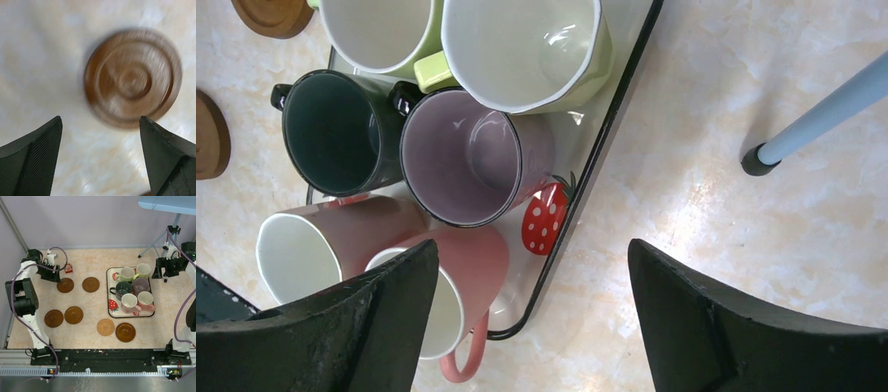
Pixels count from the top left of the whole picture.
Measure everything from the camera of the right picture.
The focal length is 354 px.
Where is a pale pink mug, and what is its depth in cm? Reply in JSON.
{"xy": [302, 253], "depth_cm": 26.9}
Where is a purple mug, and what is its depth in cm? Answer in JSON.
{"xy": [465, 160], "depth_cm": 29.8}
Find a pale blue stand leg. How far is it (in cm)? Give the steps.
Position in the image: (824, 113)
Opposite edges: (813, 106), (829, 130)
Size in the image = sqrt((829 - 813)^2 + (130 - 106)^2) = 29 px
Physical size ≈ 1.3 cm
Distance = focal length * physical size / size in the image = 354 * 1.3 / 29 = 15.9 cm
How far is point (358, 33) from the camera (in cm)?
22.0
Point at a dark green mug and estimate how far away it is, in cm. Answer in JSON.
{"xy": [330, 130], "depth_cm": 28.6}
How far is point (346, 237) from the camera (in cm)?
24.9
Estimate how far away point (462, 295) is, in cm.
22.6
